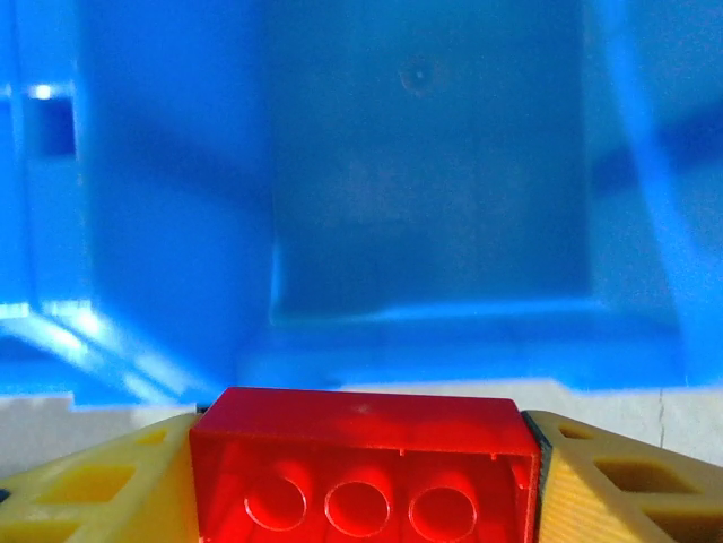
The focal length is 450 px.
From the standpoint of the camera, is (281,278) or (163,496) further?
(281,278)

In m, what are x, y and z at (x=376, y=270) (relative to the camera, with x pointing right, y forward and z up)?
(0.008, 0.180, 0.001)

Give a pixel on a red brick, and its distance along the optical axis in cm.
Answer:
(362, 447), 7.9 cm

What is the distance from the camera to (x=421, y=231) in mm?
178

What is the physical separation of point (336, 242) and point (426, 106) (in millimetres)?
65

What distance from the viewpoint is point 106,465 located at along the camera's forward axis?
70mm

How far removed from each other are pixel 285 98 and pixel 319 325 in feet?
0.305

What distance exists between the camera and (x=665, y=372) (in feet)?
0.406

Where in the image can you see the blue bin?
[429,225]

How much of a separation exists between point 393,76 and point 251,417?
14.4 cm

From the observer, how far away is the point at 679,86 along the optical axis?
5.05 inches

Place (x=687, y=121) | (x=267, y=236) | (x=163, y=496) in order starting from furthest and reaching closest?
(x=267, y=236), (x=687, y=121), (x=163, y=496)

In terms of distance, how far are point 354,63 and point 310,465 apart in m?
0.154

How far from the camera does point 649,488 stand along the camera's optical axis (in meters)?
0.071

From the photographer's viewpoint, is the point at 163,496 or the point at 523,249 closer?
the point at 163,496

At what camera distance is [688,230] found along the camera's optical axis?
0.125m

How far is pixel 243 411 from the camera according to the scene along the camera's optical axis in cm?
8.8

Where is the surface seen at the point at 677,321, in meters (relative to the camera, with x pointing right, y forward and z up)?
(0.094, 0.129, -0.014)

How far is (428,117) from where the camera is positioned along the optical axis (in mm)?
177
